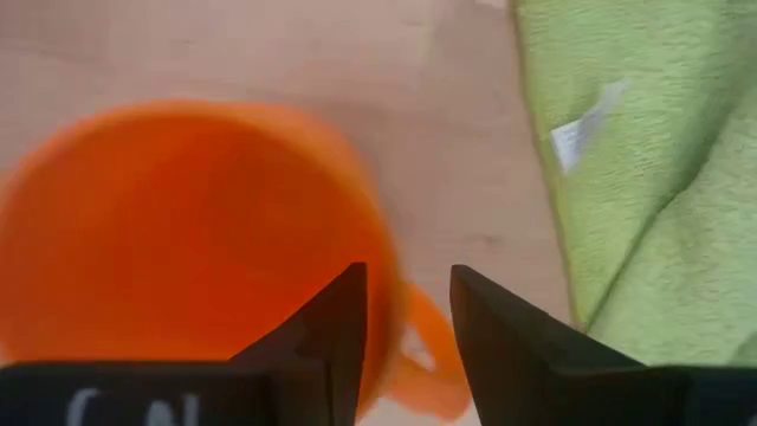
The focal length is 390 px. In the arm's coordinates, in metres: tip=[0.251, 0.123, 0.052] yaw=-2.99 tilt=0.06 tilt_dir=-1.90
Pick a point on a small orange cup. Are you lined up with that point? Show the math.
Small orange cup: at (178, 237)
Going straight down, the gripper lands at: (397, 211)
Error right in the picture ≈ -0.083 m
Error up in the picture ≈ 0.000 m
Picture right, in the arm's axes = (cos(yaw), sin(yaw)) = (cos(-2.99), sin(-2.99)) = (-0.989, -0.151)
Picture up, in the arm's axes = (-sin(yaw), cos(yaw)) = (0.151, -0.989)
Move = error right * picture right + error up * picture up = -0.083 * (-0.989, -0.151) + 0.000 * (0.151, -0.989) = (0.082, 0.013) m
New position = tip + move = (0.251, 0.123) + (0.082, 0.013) = (0.333, 0.136) m
Length of the move = sqrt(0.082^2 + 0.013^2) = 0.083 m
Lined up (within 0.02 m)? 0.083 >= 0.02, so no
